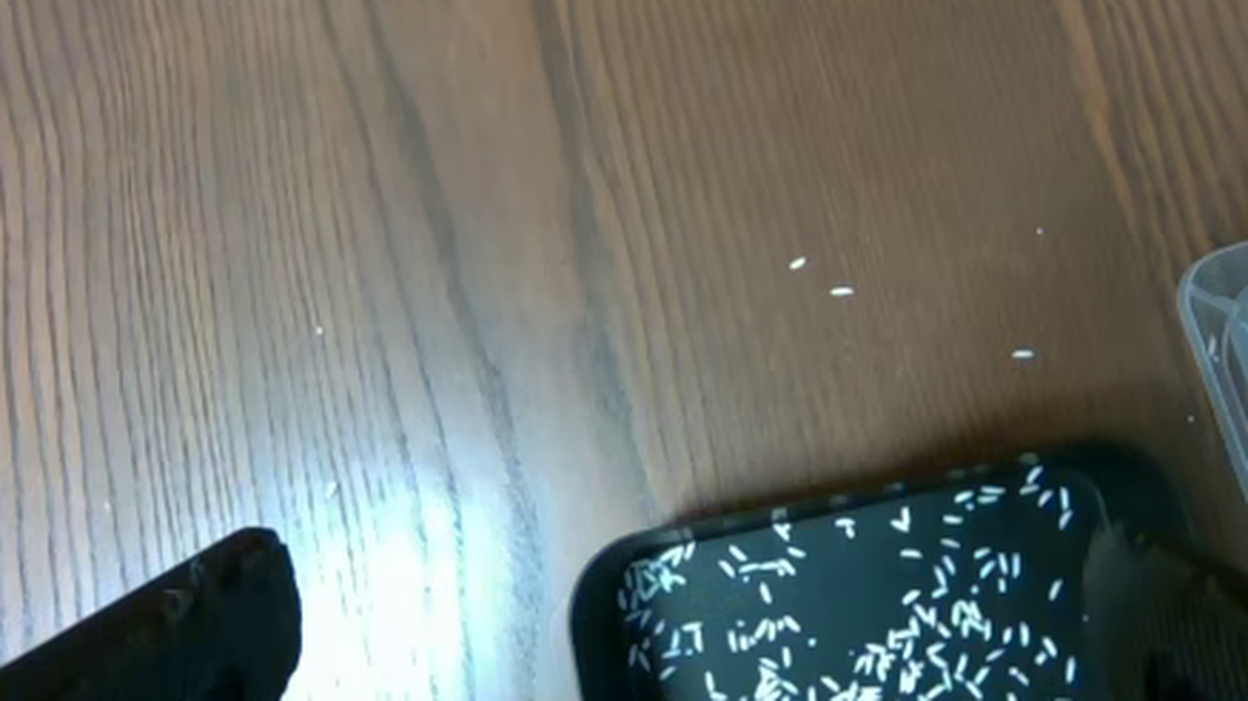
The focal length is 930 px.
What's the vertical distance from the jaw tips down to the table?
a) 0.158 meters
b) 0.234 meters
b
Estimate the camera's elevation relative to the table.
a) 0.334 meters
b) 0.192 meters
a
